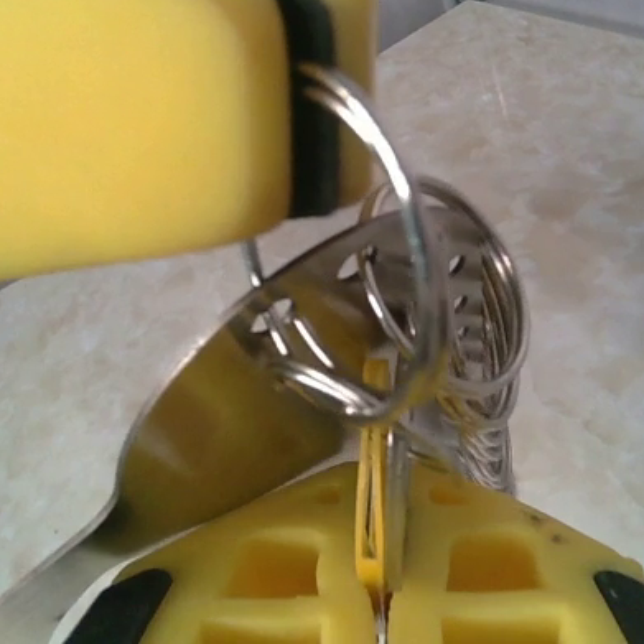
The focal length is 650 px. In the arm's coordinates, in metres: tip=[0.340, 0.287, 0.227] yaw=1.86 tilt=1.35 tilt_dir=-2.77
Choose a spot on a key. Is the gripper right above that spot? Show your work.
Key: at (373, 488)
Going straight down, the gripper lands at: (386, 500)
Error right in the image: about 0.005 m
Error up in the image: about -0.012 m
Image right, in the arm's axes = (cos(yaw), sin(yaw)) = (cos(1.86), sin(1.86)) = (-0.285, 0.958)
Image up, in the arm's axes = (-sin(yaw), cos(yaw)) = (-0.958, -0.285)
Move = error right * image right + error up * image up = 0.005 * (-0.285, 0.958) + (-0.012) * (-0.958, -0.285) = (0.010, 0.008) m
New position = tip + move = (0.340, 0.287) + (0.010, 0.008) = (0.350, 0.295) m
Length of the move = sqrt(0.010^2 + 0.008^2) = 0.013 m
Lined up (within 0.02 m)? 0.013 < 0.02, so yes
